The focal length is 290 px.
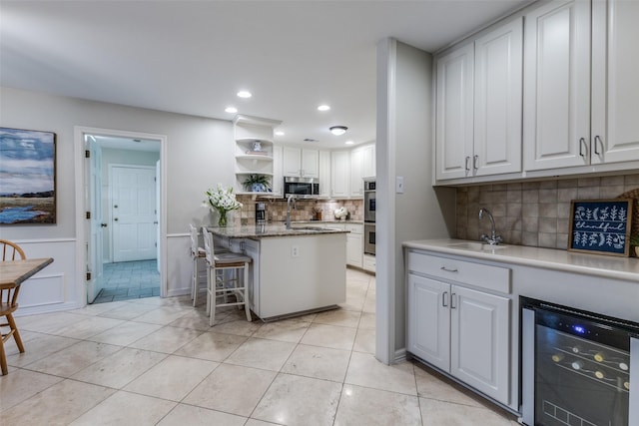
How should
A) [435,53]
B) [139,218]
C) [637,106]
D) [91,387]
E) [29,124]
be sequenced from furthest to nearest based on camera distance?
[139,218]
[29,124]
[435,53]
[91,387]
[637,106]

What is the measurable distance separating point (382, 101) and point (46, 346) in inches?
134

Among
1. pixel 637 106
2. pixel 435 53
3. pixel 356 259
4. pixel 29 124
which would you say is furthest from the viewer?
pixel 356 259

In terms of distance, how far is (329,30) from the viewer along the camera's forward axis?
83.0 inches

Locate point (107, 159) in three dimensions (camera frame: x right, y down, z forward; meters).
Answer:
(-4.46, -1.13, 6.13)

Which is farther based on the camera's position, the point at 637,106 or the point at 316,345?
the point at 316,345

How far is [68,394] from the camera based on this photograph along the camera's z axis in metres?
1.83

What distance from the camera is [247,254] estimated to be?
3.30m

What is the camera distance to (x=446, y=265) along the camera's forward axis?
1.93 meters

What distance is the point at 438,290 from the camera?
198 cm

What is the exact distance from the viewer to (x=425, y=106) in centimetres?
235

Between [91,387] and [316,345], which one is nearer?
[91,387]

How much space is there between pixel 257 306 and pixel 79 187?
2525mm

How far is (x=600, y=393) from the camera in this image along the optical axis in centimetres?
127

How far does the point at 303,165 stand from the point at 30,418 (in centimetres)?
487

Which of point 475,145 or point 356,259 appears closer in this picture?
point 475,145

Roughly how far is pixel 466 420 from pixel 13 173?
182 inches

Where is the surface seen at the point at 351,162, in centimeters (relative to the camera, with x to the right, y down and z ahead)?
(66, -104, 595)

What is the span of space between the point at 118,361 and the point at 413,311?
89.4 inches

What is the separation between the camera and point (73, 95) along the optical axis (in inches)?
131

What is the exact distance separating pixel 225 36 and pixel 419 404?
2.83 m

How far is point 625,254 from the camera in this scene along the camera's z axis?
1619 mm

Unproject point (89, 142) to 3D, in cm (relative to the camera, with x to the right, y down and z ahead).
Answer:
(-285, -88, 361)
